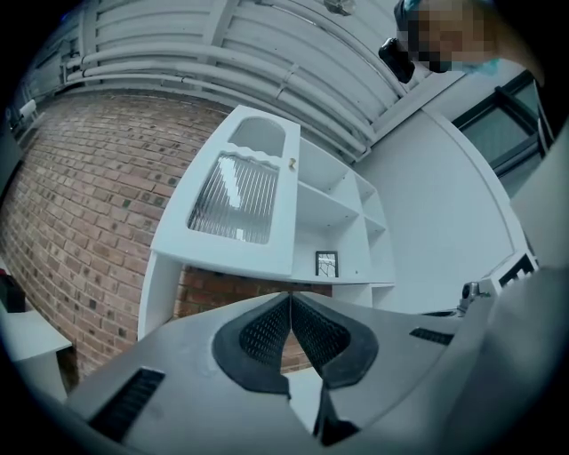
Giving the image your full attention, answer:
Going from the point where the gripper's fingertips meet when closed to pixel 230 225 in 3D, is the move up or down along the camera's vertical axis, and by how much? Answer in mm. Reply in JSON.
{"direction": "up", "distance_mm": 57}

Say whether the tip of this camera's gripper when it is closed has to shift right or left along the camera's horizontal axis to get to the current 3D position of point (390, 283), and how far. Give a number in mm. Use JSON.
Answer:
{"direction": "right", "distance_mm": 543}

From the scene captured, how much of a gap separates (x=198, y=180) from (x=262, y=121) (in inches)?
16.18

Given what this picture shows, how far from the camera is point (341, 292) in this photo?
582 mm

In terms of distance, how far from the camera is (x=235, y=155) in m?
0.351

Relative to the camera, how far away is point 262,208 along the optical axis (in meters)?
0.326

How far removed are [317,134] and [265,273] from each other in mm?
1355

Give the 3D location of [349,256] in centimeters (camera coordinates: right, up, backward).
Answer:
(30.0, -14.2, -60.0)

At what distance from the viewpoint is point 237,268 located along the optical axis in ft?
0.811

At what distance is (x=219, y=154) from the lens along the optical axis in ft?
1.062

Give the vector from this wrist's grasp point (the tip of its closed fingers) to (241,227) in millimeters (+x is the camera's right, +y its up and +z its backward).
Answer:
(-110, 51, -179)

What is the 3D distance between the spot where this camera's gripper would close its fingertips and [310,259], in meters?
0.576

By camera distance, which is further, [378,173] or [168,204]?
[378,173]

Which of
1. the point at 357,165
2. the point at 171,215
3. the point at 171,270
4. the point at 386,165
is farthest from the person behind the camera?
the point at 357,165

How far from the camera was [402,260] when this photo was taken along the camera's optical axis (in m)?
0.855

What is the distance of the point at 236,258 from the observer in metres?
0.251

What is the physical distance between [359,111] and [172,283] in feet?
6.656

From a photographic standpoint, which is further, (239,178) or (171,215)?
(239,178)

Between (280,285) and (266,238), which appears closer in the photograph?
(266,238)

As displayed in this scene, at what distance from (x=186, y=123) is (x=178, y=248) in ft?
3.177

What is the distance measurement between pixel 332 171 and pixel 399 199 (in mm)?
757

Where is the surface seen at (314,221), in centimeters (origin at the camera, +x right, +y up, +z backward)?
(14.4, 2.7, -70.4)

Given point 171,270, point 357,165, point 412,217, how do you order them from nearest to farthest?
1. point 171,270
2. point 412,217
3. point 357,165

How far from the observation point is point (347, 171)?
0.745 m

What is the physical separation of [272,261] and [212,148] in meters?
0.348

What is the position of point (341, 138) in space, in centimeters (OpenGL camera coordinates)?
(52.7, 85.7, -110.5)

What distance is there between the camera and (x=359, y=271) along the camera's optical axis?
1.749ft
